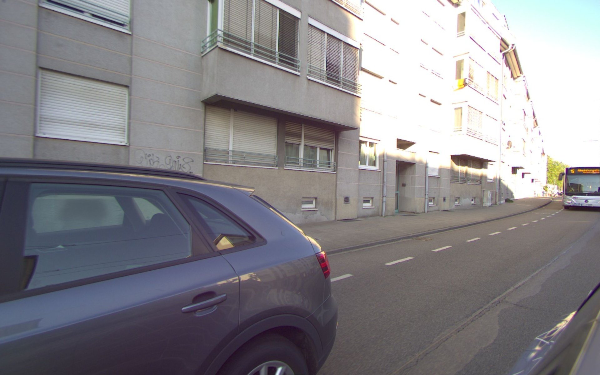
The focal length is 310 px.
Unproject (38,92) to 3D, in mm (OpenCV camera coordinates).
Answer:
(-5048, -1724, 6088)

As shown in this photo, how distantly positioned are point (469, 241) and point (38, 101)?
410 inches

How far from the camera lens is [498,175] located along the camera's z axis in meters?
23.9

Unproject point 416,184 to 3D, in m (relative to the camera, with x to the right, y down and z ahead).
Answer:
(6.11, 0.05, 15.73)

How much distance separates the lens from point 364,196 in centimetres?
1316

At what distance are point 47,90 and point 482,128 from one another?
21087 millimetres

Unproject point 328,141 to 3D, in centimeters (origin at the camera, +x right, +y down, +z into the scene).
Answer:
(124, -152, 1165)

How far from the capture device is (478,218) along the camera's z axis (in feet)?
43.7

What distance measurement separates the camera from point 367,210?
13179 mm

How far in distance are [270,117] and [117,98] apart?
14.2 feet

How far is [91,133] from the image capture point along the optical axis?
673cm

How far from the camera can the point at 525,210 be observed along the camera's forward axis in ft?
62.0

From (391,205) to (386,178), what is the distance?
1333 mm

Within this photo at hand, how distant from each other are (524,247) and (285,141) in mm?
7097

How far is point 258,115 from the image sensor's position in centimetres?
956

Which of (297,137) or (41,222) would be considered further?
(297,137)

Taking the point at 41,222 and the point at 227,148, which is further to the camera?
the point at 227,148

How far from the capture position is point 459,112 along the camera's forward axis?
18.5 metres

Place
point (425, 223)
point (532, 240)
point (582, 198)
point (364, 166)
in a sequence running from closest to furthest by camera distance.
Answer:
point (532, 240), point (425, 223), point (364, 166), point (582, 198)

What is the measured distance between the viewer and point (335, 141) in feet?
38.8

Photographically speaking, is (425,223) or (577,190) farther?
(577,190)

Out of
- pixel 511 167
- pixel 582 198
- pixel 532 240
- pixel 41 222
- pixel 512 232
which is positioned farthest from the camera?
pixel 511 167

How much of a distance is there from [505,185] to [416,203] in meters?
15.5
